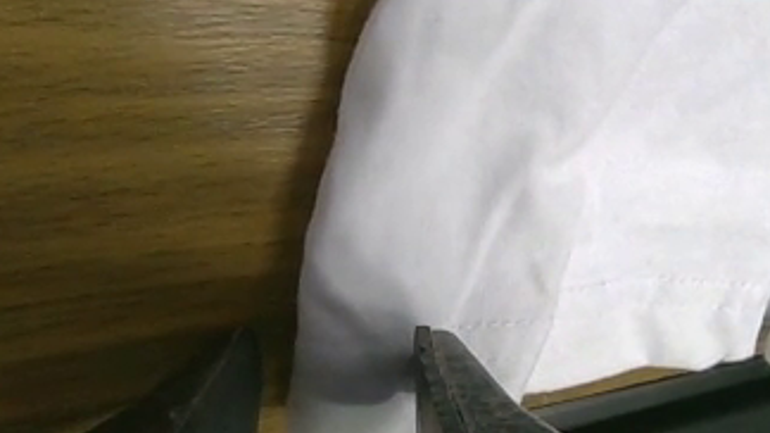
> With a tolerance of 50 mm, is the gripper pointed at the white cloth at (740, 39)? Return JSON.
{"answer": false}
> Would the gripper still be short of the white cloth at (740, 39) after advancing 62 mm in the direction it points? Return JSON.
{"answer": false}
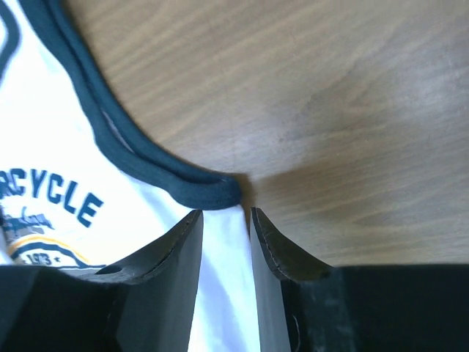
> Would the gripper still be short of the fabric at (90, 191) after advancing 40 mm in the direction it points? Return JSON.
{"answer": true}
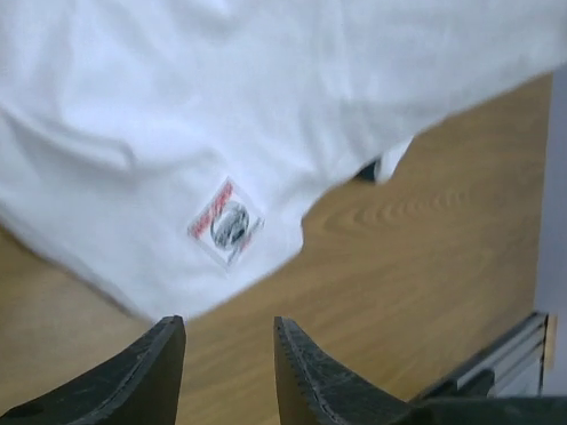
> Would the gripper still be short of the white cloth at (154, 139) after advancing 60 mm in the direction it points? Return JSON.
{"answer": true}
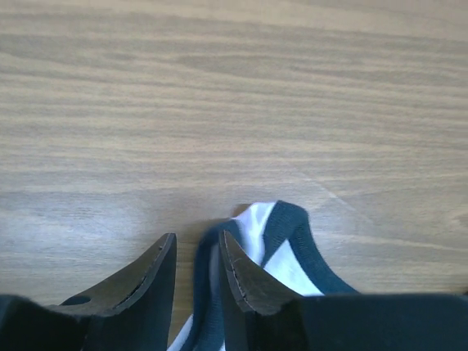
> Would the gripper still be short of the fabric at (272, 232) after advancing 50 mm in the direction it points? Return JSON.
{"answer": false}
